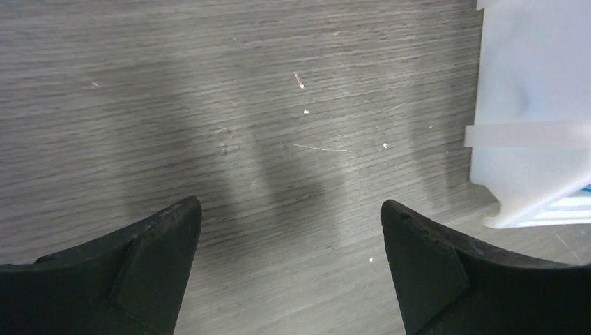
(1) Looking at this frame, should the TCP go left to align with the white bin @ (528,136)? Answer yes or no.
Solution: No
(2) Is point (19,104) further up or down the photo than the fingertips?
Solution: Up
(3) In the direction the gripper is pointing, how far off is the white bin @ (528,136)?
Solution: 1.4 in
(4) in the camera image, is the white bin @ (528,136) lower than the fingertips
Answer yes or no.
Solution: No
